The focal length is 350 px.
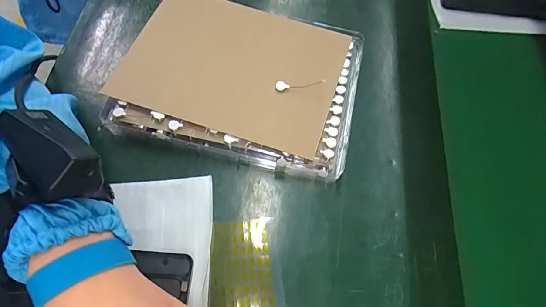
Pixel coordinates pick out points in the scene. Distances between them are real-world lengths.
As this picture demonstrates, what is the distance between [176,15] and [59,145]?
222 millimetres

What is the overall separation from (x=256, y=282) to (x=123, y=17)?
321mm

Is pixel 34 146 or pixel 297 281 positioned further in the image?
pixel 297 281

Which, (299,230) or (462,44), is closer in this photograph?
(299,230)

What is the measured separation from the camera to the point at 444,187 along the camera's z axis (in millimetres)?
300

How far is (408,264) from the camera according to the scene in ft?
0.914

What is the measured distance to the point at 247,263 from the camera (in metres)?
0.272

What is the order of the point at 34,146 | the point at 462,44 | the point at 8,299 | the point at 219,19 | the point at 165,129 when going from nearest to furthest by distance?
the point at 34,146 → the point at 8,299 → the point at 165,129 → the point at 219,19 → the point at 462,44

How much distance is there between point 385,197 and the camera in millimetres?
305

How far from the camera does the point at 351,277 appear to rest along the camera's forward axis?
0.273 metres

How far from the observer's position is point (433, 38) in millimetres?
423

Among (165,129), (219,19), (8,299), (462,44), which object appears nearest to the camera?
(8,299)

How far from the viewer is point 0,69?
0.255 m

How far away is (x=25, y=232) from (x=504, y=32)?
494 mm

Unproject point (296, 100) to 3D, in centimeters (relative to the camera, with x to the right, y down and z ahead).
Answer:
(2.1, -4.9, 32.9)

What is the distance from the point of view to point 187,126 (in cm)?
31.1

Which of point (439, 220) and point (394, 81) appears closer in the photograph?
point (439, 220)

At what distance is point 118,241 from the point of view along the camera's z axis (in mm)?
231

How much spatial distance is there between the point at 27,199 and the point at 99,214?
0.042 meters

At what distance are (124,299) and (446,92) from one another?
0.508m

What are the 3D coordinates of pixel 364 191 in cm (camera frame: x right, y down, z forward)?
(8.1, 3.4, 30.9)

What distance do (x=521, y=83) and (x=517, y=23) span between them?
0.106 metres

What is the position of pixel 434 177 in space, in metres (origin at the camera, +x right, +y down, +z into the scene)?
(0.142, 0.021, 0.308)
